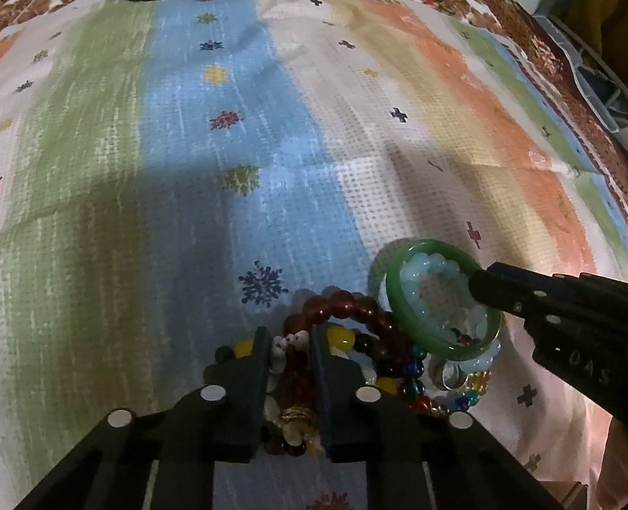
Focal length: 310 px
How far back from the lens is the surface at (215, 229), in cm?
14.6
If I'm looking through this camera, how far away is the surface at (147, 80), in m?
0.181
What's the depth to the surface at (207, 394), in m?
0.073
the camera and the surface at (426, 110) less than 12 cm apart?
no
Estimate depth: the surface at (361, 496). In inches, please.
4.4
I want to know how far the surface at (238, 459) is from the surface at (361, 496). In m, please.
0.093
